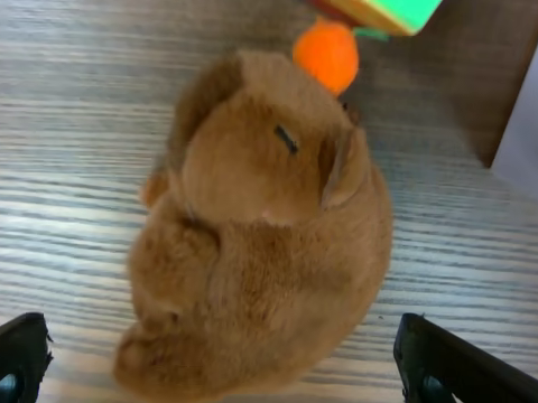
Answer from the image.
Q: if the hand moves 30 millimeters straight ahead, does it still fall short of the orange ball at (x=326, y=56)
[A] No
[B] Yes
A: [B]
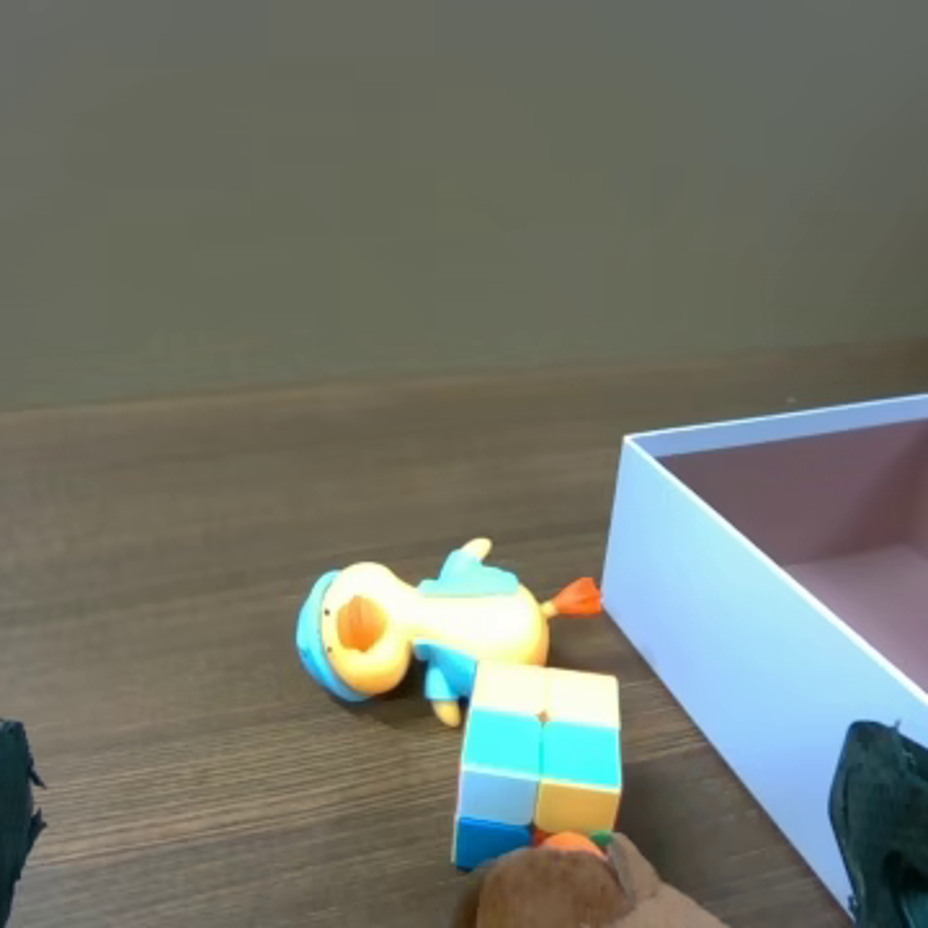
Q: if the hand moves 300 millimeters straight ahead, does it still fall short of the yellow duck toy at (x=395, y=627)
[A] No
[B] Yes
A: [A]
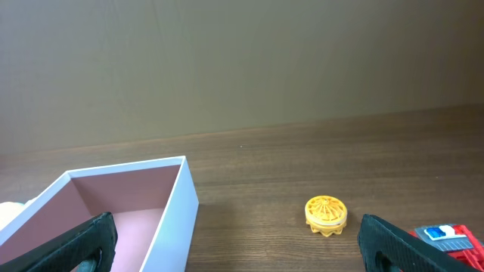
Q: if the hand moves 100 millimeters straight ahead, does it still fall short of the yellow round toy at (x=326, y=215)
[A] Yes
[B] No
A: [A]
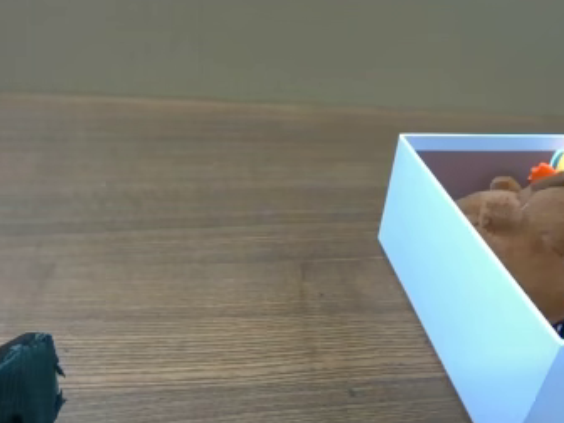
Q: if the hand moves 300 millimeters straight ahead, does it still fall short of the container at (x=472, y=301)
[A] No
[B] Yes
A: [A]
